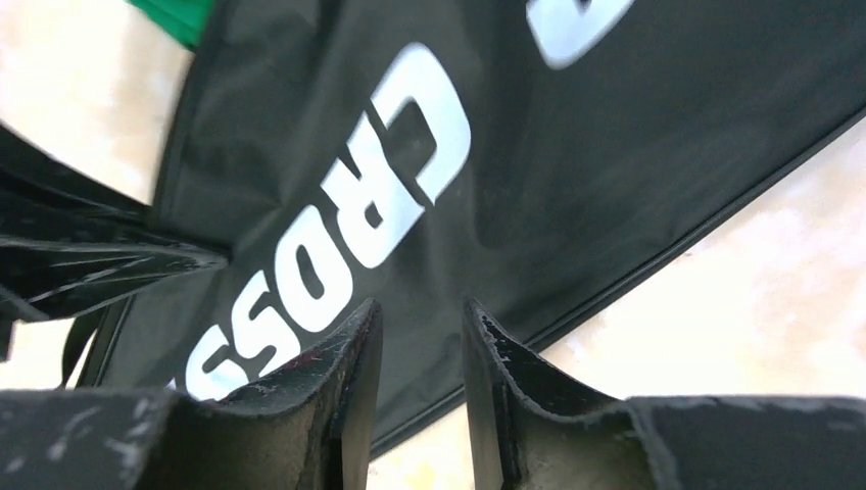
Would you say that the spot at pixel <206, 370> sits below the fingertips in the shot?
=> yes
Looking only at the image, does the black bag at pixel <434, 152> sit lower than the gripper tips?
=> no
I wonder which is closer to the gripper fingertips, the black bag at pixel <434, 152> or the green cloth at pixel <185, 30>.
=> the black bag
